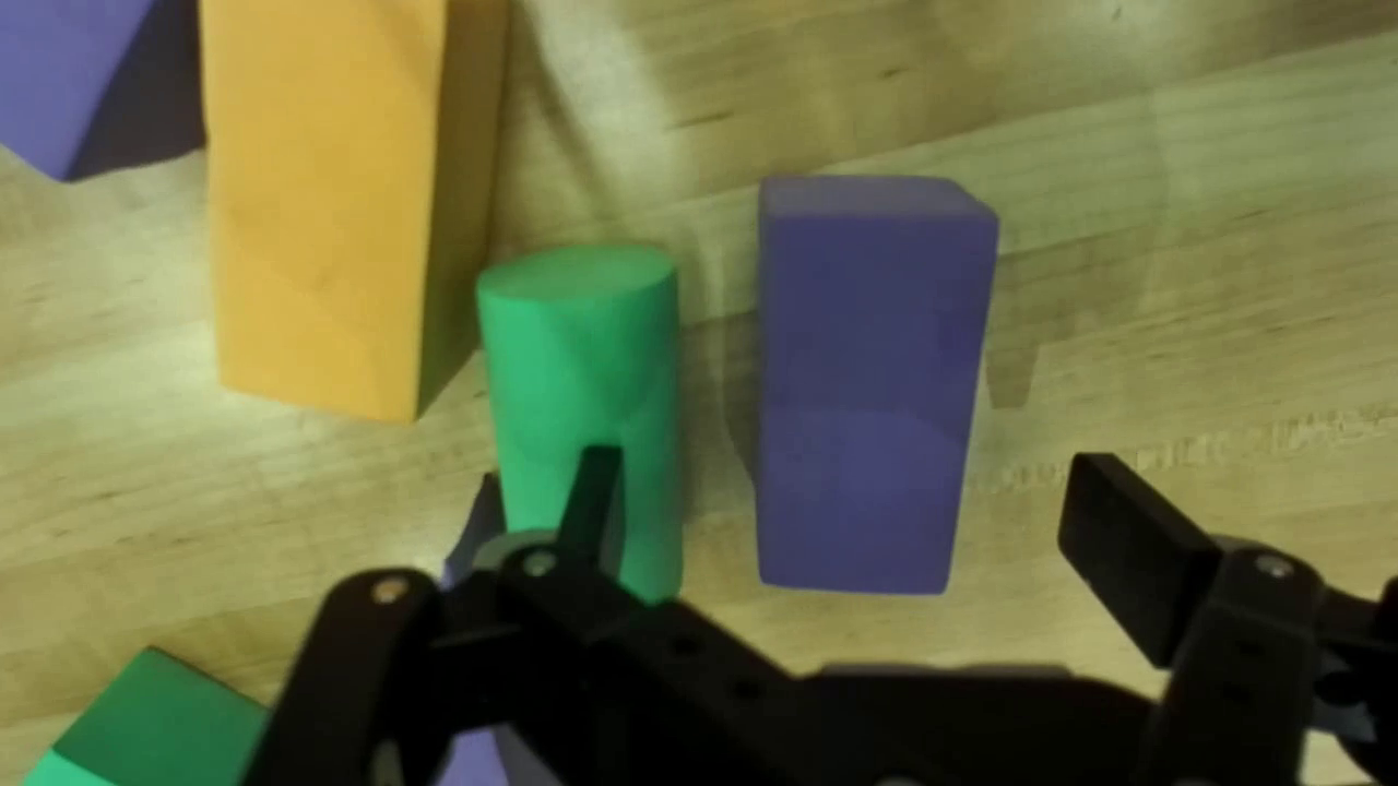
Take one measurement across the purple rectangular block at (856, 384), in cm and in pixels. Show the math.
Actual span ≈ 3.6 cm
Opposite edges: (759, 382), (976, 387)
Span in the image = sqrt((976 - 759)^2 + (387 - 382)^2) = 217 px
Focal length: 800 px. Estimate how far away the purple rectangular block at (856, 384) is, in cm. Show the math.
Distance from the camera = focal length * actual span / span in the image = 800 * 3.6 / 217 = 13.3 cm
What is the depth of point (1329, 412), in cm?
17.7
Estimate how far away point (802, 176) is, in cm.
16.2
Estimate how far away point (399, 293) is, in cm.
13.5
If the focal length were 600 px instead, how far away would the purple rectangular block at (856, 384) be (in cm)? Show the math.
Distance from the camera = focal length * actual span / span in the image = 600 * 3.6 / 217 = 10.0 cm
